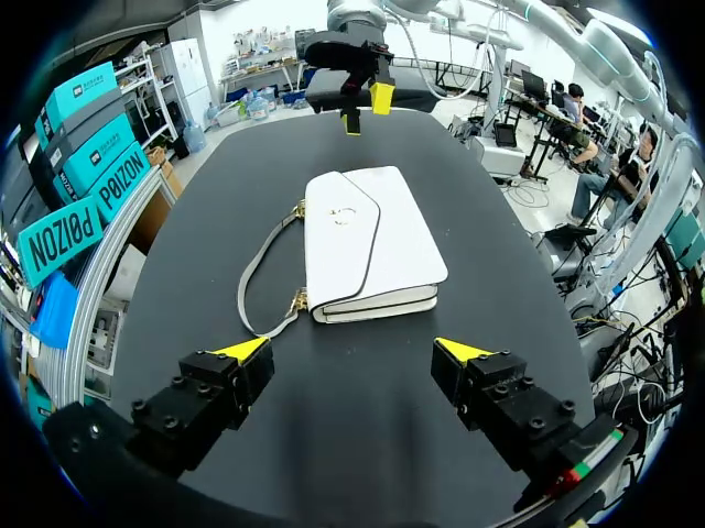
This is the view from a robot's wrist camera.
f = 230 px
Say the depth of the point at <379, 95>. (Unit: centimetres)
roughly 22.4 cm
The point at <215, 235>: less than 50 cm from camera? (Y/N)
Y
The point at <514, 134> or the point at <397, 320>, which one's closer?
the point at <397, 320>
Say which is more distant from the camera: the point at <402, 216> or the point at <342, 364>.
the point at <402, 216>
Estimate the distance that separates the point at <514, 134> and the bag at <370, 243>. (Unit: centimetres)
roughly 200.6 cm
